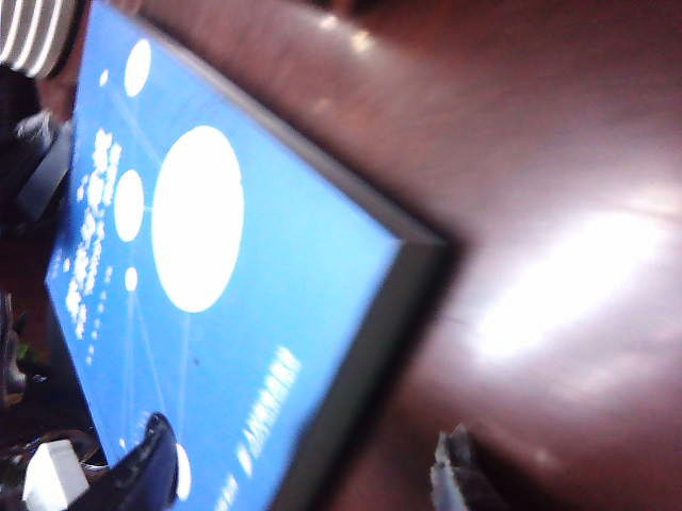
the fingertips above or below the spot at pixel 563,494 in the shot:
above
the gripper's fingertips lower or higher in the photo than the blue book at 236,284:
lower
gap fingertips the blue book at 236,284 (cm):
5
